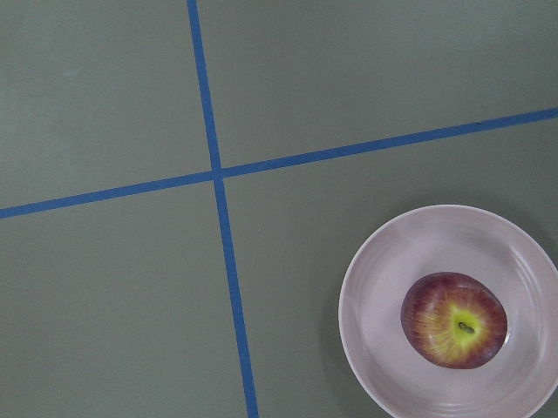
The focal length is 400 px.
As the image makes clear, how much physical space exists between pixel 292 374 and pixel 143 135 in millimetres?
287

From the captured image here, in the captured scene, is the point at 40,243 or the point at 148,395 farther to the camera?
the point at 40,243

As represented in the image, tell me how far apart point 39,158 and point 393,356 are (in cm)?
41.6

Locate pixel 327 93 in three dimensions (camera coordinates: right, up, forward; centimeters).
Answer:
(5.0, 12.2, 42.2)

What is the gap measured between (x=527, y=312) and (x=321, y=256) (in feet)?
0.64

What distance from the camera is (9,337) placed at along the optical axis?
0.41 meters

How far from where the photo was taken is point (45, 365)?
15.83 inches

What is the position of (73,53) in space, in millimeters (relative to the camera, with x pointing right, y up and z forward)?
(-230, 176, 452)

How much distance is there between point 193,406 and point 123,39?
394mm

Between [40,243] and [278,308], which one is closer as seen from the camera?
[278,308]

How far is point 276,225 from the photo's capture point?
0.41 meters

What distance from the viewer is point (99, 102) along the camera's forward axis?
1.443 ft

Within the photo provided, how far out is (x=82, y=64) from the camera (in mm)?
449

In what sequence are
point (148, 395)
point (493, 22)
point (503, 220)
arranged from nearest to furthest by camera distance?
point (503, 220) → point (148, 395) → point (493, 22)

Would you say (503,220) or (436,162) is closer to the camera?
(503,220)

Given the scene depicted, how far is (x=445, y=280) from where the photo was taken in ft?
1.07

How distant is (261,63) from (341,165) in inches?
5.53

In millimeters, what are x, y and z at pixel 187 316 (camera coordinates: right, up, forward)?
(-91, -104, 398)

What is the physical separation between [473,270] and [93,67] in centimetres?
44.8

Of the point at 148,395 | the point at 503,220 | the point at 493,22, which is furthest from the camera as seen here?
the point at 493,22

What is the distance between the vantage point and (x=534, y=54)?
1.349 ft

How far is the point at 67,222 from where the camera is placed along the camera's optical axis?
42.2 centimetres

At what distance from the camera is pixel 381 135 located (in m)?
0.41
